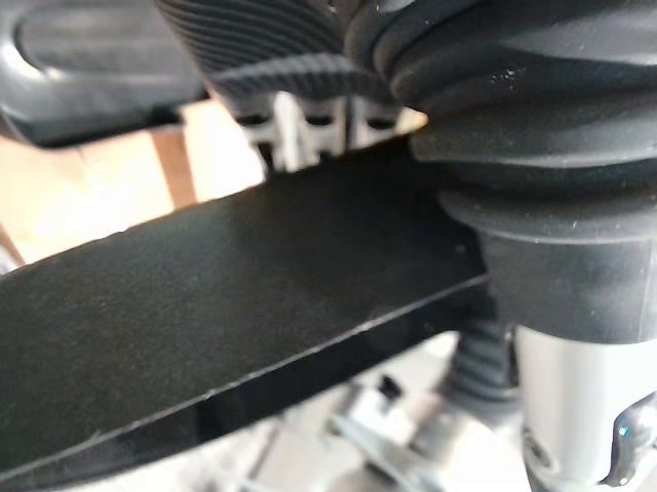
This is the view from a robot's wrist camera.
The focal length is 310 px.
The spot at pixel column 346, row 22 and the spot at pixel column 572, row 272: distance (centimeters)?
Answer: 7.0
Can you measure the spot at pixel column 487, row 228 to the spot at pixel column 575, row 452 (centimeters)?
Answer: 7.5
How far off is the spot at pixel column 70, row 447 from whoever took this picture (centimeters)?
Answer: 8.1
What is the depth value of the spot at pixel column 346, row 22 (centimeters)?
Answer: 6.7
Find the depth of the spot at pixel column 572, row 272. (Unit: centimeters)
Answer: 6.0
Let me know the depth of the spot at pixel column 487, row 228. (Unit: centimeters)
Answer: 6.8
